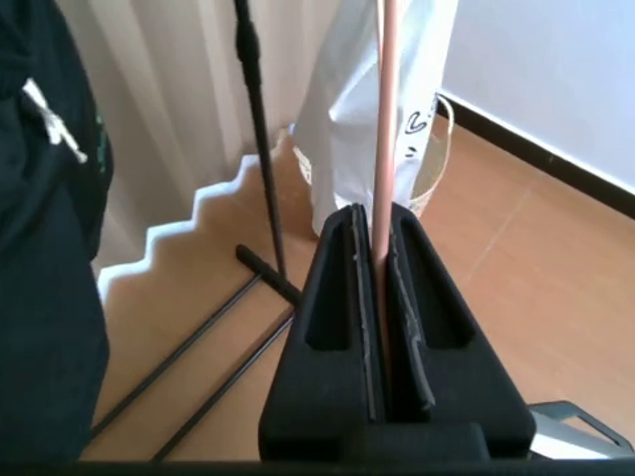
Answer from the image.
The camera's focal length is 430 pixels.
Query: What's the straight distance from pixel 121,421 over to pixel 168,327? Give it in centimeters.
Result: 25.2
Query: What's the straight distance from pixel 531,321 over to pixel 224,201? Give it in centimeters.
Result: 100.5
Query: What's the straight distance from pixel 255,216 over to pixel 607,44? Give it in centimeters.
Result: 110.7
Query: For this image, determine the depth of pixel 191,263. Give it in centimeters.
Result: 130.4
Query: What's the camera's distance to pixel 255,216? Give it in centimeters.
Result: 139.4
Query: Determine the additional camera distance of pixel 224,201 over pixel 121,421. Give it in centimeters.
Result: 35.3
Query: What distance is pixel 531,321 from the camera at? Give it in centimeters.
Result: 119.8
